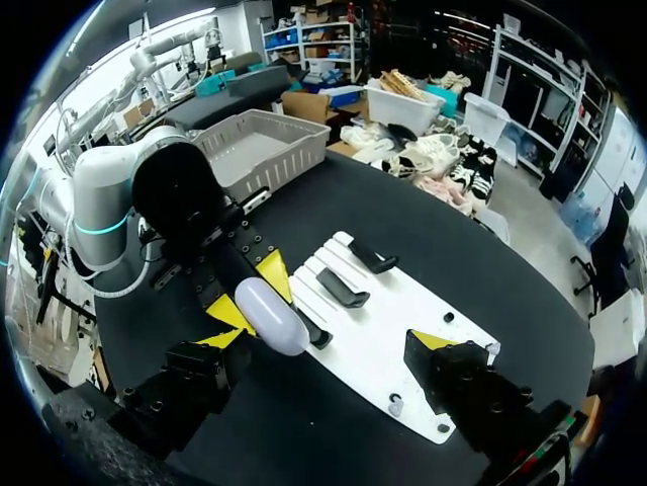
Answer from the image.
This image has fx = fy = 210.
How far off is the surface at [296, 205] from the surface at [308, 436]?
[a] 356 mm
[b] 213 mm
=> a
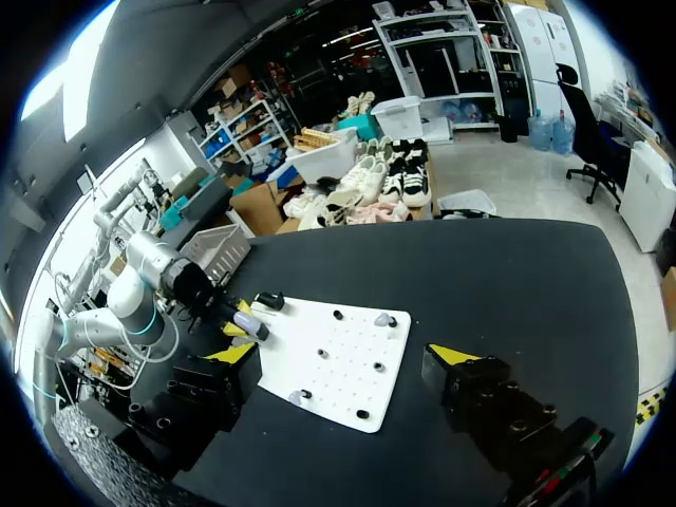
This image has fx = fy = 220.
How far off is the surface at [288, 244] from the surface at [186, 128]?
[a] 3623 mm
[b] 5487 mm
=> b
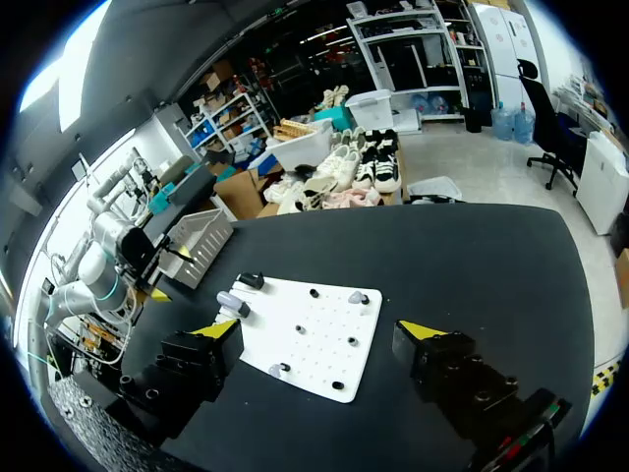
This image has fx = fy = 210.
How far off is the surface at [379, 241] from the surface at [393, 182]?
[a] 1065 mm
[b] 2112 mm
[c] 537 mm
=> c
